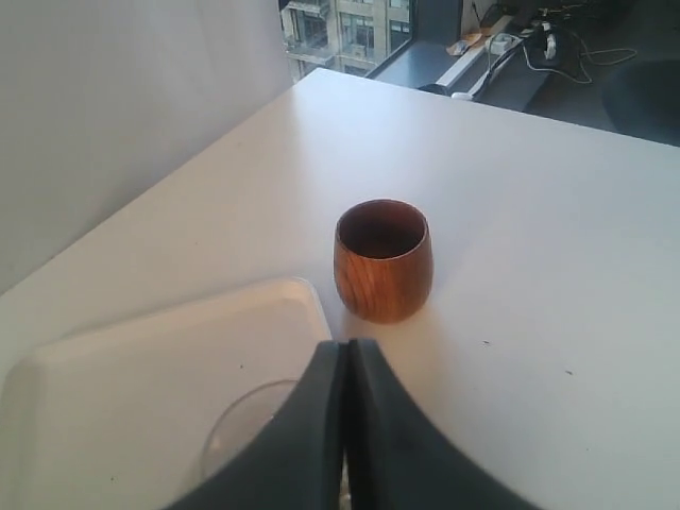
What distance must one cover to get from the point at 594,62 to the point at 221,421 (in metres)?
2.322

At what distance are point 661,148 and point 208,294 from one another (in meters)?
0.466

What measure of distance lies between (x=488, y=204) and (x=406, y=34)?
83.01 inches

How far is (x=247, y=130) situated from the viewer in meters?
0.654

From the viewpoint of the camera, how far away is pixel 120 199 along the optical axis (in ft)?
1.799

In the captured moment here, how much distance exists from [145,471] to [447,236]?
30.0 cm

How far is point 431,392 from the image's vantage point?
1.183 ft

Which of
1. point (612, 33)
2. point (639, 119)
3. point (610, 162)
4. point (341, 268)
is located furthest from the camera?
point (612, 33)

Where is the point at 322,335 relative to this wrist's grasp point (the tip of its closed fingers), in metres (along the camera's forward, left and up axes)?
(0.276, 0.014, -0.047)

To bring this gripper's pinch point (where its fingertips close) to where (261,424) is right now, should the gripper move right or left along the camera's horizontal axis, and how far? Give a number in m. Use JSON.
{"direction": "left", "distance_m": 0.053}

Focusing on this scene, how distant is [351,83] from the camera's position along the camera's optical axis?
720 millimetres

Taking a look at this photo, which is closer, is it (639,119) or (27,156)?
(27,156)

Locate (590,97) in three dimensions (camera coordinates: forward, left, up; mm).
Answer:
(2029, -967, 516)

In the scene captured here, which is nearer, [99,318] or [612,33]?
[99,318]

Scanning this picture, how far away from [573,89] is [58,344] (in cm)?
212.8

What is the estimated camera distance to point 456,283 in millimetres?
432

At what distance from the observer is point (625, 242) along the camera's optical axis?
17.46 inches

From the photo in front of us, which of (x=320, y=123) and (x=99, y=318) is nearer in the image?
(x=99, y=318)

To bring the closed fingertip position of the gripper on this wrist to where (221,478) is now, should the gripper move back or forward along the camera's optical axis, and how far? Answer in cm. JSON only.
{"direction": "back", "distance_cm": 5.4}

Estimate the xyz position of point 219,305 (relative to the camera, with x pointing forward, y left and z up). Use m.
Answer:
(0.428, 0.097, -0.061)

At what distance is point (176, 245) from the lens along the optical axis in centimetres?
50.1

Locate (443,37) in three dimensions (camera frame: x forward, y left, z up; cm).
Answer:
(233.9, -46.7, 86.1)

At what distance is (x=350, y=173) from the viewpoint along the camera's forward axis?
0.561 m

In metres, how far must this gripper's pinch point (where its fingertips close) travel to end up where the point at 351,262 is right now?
0.244

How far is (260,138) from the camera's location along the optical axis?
63.5 centimetres

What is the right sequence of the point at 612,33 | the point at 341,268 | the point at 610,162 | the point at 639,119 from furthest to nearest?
the point at 612,33, the point at 639,119, the point at 610,162, the point at 341,268

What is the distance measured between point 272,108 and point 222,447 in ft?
1.510
